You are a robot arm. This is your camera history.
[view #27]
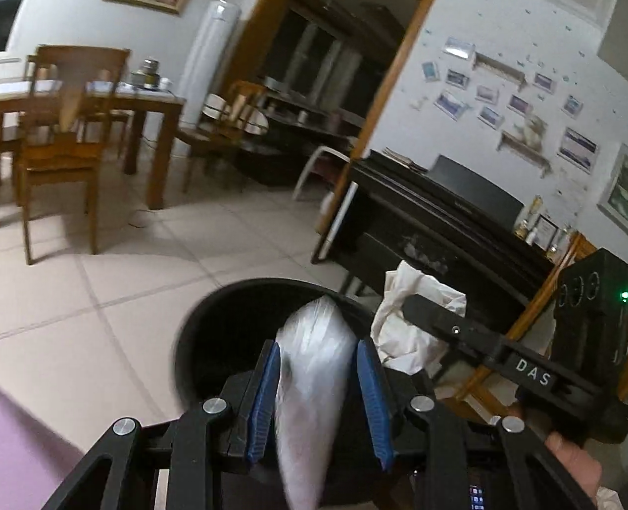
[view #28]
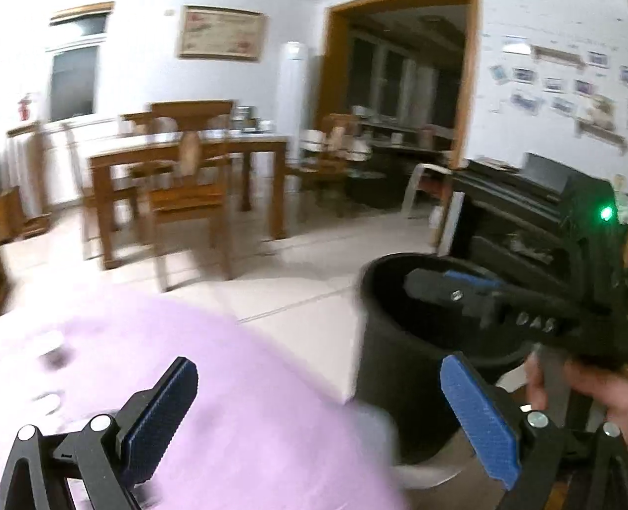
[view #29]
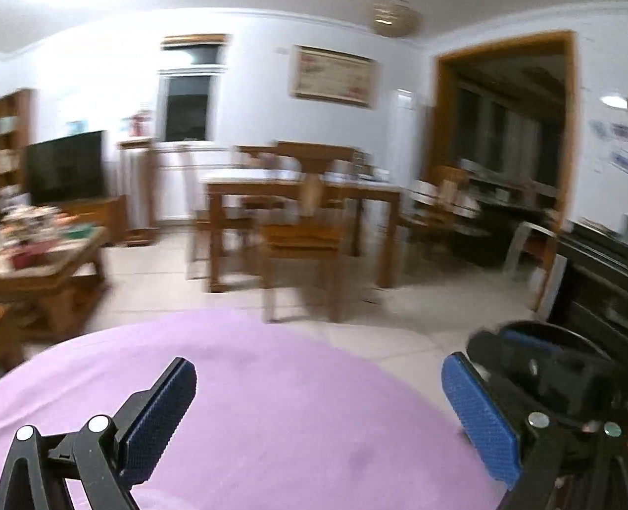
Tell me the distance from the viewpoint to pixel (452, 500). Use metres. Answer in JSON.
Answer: {"result_m": 0.17}
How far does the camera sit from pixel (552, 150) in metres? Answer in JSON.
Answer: {"result_m": 3.87}
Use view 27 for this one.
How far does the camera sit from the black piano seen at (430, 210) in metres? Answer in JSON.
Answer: {"result_m": 1.53}
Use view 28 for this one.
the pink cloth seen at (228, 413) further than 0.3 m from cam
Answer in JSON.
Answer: {"result": false}
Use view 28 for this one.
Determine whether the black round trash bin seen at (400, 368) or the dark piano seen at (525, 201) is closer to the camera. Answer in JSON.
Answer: {"result": "black round trash bin"}
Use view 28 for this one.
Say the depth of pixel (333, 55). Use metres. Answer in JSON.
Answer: {"result_m": 3.48}
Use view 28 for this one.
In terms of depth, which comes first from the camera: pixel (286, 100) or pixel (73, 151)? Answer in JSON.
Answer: {"result": "pixel (73, 151)"}
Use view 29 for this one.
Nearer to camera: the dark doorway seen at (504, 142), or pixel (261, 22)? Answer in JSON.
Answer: {"result": "pixel (261, 22)"}
